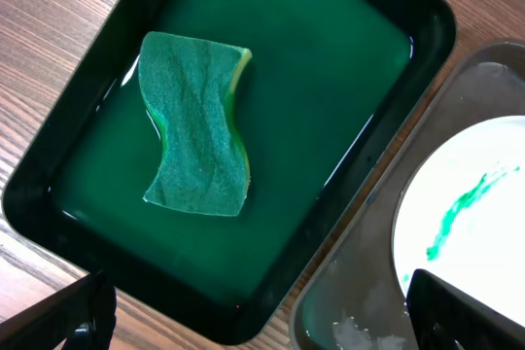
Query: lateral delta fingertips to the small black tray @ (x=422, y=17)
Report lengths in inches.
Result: right: 4.4 in
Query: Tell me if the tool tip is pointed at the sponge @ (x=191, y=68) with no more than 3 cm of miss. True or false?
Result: false
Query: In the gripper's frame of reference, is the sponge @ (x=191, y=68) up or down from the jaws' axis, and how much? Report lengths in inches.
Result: up: 1.8 in
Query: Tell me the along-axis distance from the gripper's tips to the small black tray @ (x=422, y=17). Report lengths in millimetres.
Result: 171 mm
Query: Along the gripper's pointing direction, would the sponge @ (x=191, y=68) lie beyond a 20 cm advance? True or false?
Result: false
